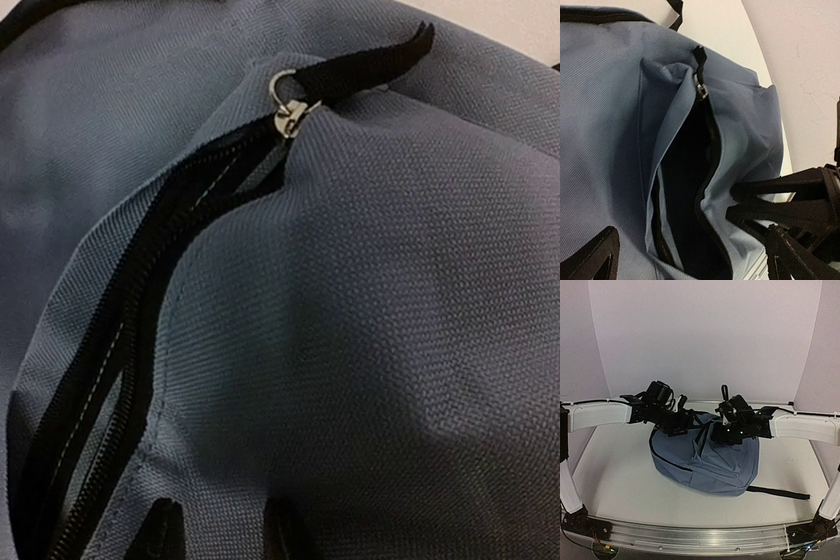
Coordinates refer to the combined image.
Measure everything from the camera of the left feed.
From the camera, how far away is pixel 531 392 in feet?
0.27

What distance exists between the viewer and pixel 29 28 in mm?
170

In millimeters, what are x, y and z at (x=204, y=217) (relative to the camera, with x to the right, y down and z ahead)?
(-18, -15, 107)

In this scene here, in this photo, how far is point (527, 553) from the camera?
80 mm

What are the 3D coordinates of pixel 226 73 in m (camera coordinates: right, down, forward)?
(-0.016, -0.069, 0.140)

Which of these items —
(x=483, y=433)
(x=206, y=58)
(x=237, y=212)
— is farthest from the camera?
(x=206, y=58)

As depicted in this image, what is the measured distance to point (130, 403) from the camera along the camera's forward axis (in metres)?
0.10

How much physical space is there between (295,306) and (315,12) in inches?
3.80

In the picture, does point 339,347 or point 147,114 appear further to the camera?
point 147,114

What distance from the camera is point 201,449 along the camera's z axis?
101mm

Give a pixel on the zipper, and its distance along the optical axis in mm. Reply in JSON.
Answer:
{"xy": [123, 346], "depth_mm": 111}

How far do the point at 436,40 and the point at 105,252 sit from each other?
115 mm

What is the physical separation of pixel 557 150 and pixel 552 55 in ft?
0.60

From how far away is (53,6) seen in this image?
0.530ft

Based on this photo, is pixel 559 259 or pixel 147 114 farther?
pixel 147 114

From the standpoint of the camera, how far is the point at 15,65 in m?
0.17

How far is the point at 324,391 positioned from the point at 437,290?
1.23 inches

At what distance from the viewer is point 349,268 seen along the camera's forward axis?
9.3 centimetres
